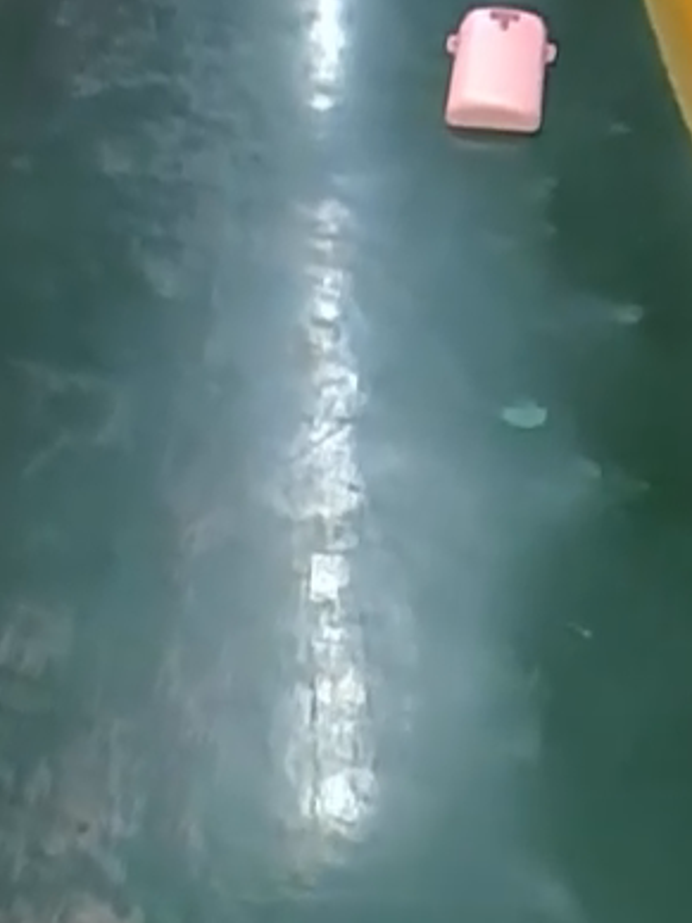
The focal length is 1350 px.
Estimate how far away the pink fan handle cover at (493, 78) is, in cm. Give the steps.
Edges: (500, 6), (500, 132)
Real size ≈ 6.0 cm
Apparent size = 132 − 6 = 126 px
Distance from the camera = focal length × real size ÷ apparent size = 1350 × 6.0 ÷ 126 = 64.3 cm
